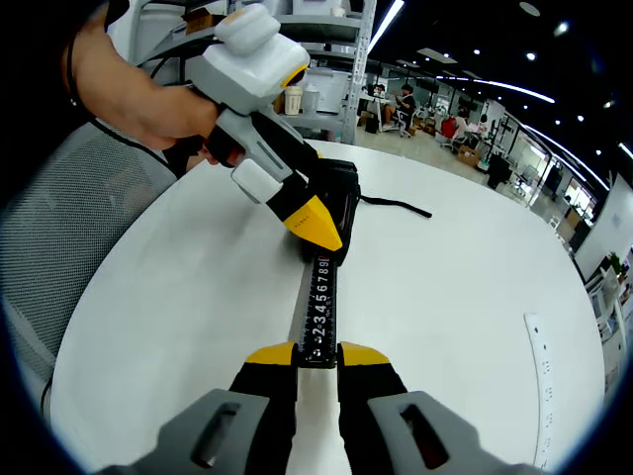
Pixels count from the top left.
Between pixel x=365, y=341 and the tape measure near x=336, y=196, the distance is 0.124 meters.
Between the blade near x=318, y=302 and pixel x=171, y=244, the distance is 0.184 meters.
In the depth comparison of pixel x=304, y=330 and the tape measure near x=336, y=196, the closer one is pixel x=304, y=330.
